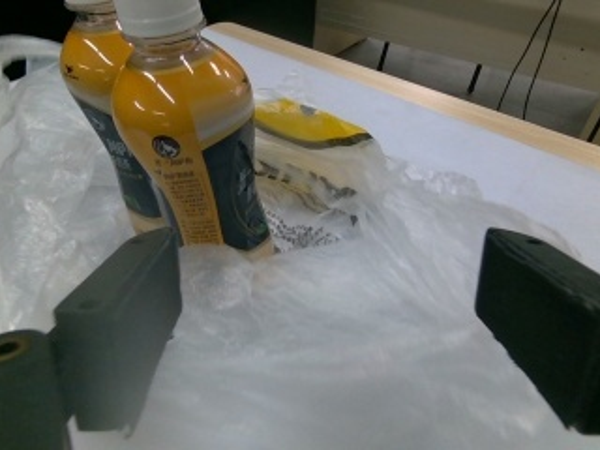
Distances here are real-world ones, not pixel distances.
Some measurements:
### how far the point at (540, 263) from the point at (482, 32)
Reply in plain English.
About 1492 mm apart.

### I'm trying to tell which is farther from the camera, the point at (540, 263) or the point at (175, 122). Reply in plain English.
The point at (175, 122) lies farther out.

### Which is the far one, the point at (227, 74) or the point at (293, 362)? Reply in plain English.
The point at (293, 362), I'd say.

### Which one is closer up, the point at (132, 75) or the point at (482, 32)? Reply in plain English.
Closer: the point at (132, 75)

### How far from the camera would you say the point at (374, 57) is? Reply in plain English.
Roughly 2024 mm.

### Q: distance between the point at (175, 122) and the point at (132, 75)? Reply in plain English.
About 25 mm.

